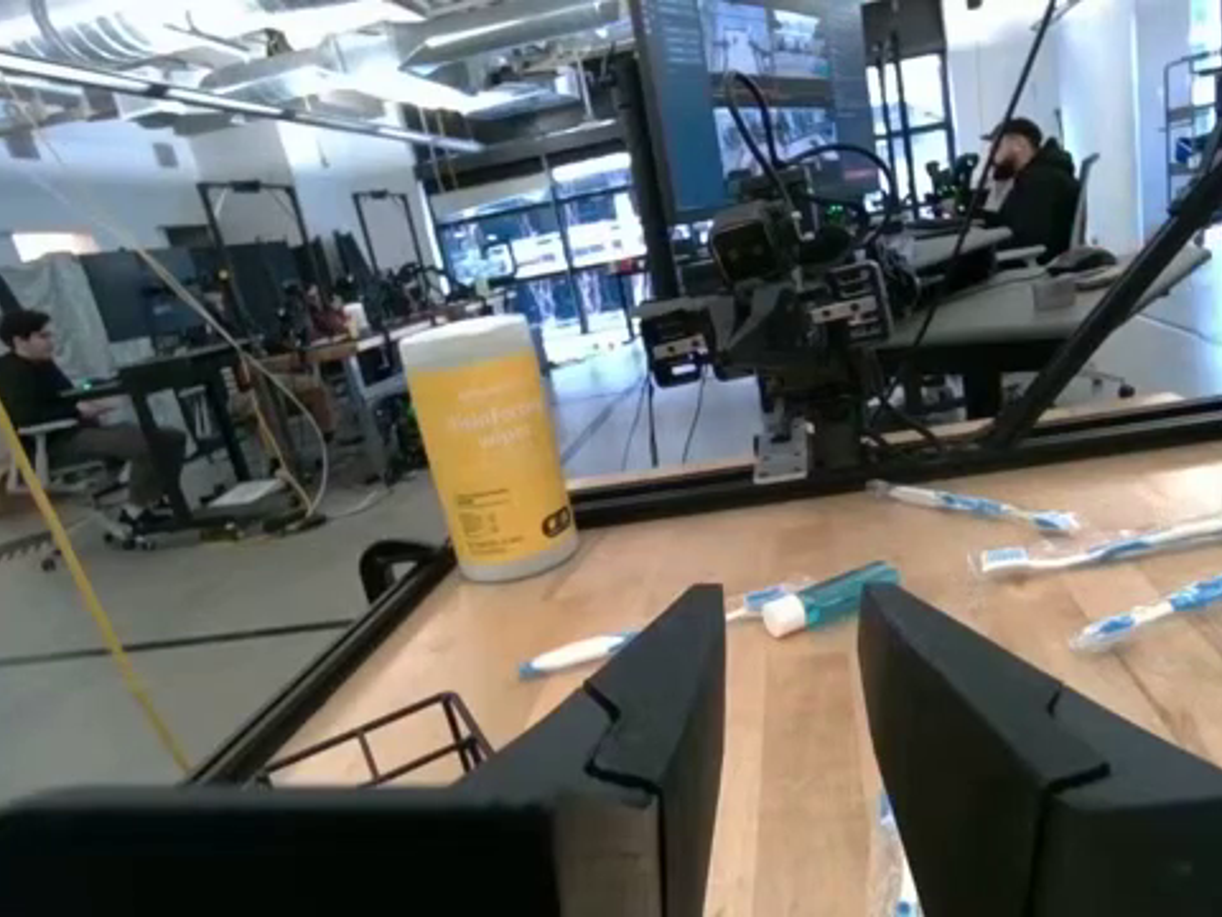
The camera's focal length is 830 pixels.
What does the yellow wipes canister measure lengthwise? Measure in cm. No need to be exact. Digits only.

21

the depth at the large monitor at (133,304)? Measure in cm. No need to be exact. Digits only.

436

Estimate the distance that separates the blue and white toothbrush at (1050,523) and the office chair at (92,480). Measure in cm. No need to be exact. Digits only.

553

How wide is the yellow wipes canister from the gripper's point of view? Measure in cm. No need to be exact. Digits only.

10

